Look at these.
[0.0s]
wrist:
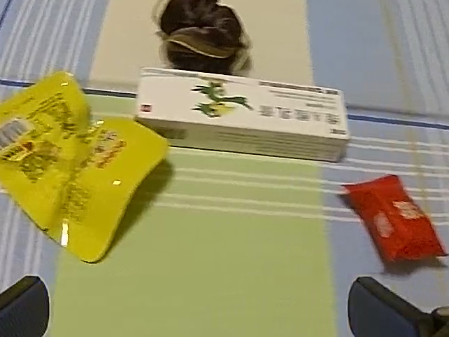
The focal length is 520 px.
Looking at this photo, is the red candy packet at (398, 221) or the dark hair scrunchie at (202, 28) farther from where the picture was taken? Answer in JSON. {"result": "dark hair scrunchie"}
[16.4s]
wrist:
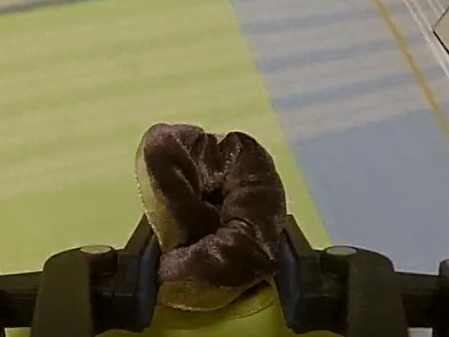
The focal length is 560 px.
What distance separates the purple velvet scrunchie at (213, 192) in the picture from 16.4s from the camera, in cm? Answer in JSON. {"result_cm": 14.3}
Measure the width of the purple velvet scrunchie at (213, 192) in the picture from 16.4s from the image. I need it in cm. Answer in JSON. {"result_cm": 3.6}
